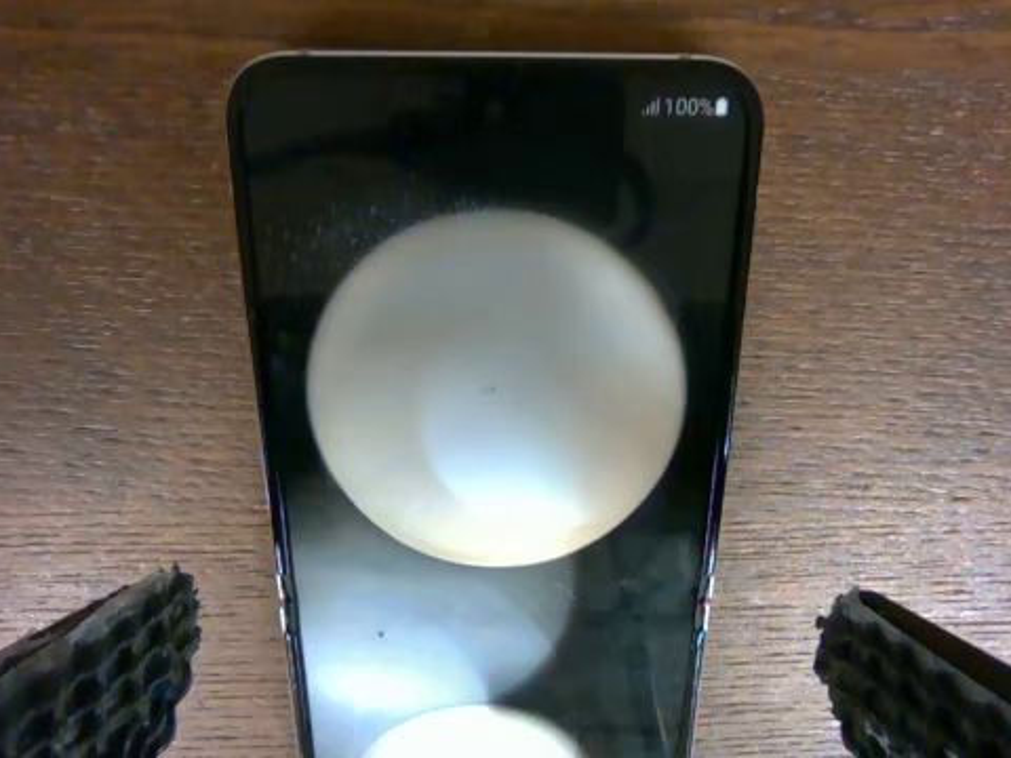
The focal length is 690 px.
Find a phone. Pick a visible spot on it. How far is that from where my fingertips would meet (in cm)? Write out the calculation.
Where the fingertips would meet: at (516, 622), depth ~ 9.5 cm
Phone: at (496, 201), depth ~ 9.3 cm
Ahead = object depth - fingertip depth = 9.3 - 9.5 = -0.2 cm
Right of the fingertips ~ -0.3 cm
Down from the fingertips ~ -5.8 cm
Distance = sqrt(ahead**2 + right**2 + down**2) = sqrt((-0.2)**2 + (-0.3)**2 + (-5.8)**2) = 5.8 cm
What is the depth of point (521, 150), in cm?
9.1
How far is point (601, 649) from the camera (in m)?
0.116
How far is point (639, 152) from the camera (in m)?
0.092
